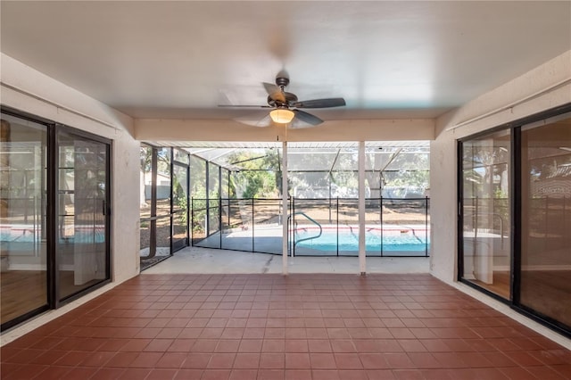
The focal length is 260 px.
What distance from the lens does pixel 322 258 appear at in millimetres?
5359

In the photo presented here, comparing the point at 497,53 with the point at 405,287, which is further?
the point at 405,287

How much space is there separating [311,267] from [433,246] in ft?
6.72

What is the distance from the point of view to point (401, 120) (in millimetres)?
4211

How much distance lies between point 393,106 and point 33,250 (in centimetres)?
457

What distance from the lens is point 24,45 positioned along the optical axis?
6.89ft

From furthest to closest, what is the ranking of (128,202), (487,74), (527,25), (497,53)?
(128,202) > (487,74) > (497,53) > (527,25)

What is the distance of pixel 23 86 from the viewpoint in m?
2.43

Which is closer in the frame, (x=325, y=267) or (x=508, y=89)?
(x=508, y=89)

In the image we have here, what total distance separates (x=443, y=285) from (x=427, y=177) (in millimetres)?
4251

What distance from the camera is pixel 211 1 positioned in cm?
161

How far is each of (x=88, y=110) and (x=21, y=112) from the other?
2.78 feet

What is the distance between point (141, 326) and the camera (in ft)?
8.56

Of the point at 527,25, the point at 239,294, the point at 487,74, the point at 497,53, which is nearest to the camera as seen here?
the point at 527,25

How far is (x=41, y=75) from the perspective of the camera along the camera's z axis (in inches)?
103

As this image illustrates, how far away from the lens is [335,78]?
8.77ft

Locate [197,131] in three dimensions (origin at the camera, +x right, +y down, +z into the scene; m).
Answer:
(-1.43, -0.95, 4.23)

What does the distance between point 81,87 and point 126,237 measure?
2144 mm

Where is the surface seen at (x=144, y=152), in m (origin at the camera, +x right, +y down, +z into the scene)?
(-2.78, -0.75, 5.09)

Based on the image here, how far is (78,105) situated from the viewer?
3.10 m

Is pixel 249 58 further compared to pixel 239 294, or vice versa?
pixel 239 294

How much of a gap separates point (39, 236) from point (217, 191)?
5.43m

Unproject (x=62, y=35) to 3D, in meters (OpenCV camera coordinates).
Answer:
(-1.69, -1.17, 1.96)
